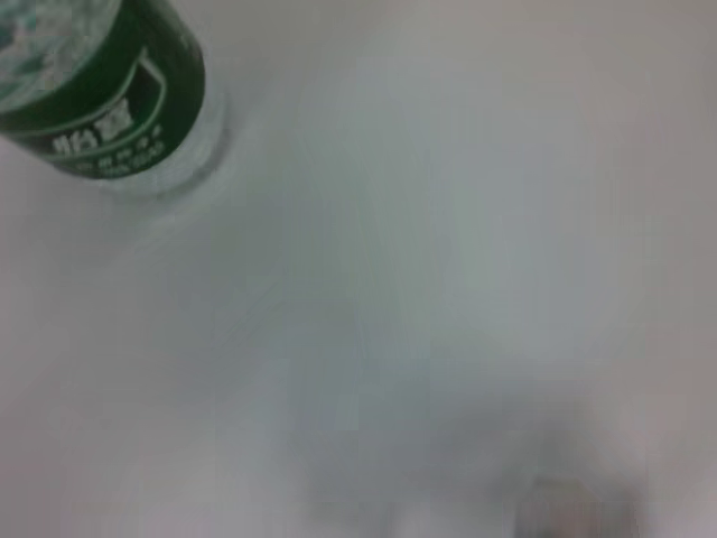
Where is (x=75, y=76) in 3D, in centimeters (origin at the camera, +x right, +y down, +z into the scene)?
(-6.5, -4.4, 15.4)

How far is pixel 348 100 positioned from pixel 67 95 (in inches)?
3.83

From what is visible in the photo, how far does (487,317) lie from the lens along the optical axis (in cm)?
21.2

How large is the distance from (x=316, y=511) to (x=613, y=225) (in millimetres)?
127

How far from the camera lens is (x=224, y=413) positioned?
216 mm

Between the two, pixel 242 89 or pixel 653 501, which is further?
pixel 242 89

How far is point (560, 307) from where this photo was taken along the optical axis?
0.21m

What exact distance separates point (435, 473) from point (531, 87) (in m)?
0.13

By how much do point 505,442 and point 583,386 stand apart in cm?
2.9

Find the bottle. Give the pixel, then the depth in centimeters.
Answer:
[112, 101], 16.8 centimeters

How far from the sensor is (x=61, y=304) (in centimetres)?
22.9

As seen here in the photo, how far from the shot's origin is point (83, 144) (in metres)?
0.17

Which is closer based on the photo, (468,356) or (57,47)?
(57,47)

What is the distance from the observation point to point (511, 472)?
0.20m

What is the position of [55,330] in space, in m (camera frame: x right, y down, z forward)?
(-0.103, 0.020, 0.228)

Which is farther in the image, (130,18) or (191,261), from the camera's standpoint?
(191,261)

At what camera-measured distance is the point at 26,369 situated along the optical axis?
227 millimetres

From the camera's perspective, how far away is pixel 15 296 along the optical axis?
9.12 inches
